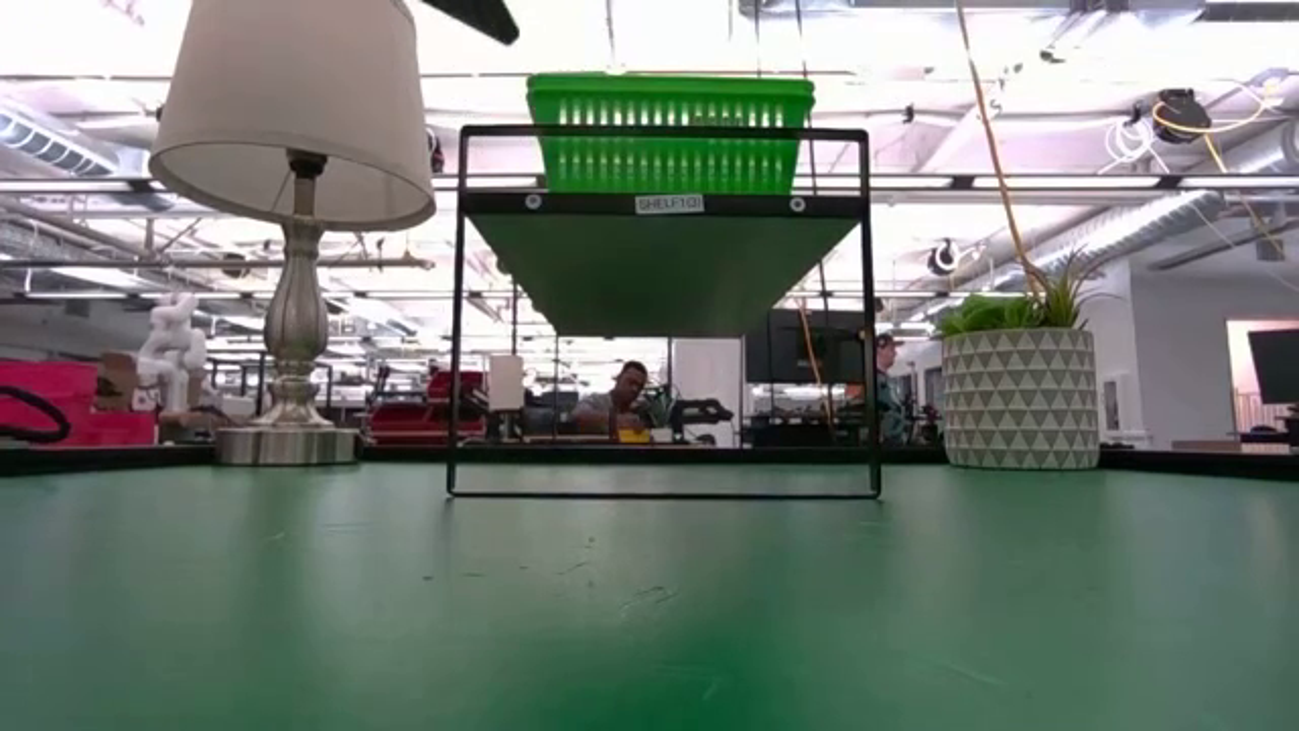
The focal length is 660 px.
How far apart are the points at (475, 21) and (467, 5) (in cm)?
0.9
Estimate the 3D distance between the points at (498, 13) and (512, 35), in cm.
1.3
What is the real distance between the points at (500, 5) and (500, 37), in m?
0.02
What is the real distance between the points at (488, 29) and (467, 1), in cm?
1.7
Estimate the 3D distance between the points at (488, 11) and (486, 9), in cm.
0.1
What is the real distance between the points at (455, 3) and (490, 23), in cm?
2.0
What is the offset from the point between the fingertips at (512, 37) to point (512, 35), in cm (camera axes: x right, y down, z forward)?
0.1, 0.2, -0.7
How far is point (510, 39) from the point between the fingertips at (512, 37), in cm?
0.8
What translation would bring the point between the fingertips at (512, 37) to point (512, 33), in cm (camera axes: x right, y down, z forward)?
0.2, 0.1, -0.8
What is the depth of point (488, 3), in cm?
36.2
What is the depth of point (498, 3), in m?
0.36
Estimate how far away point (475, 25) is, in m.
0.37
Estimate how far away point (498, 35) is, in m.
0.37
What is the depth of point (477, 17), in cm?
36.4
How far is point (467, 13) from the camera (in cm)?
36.1
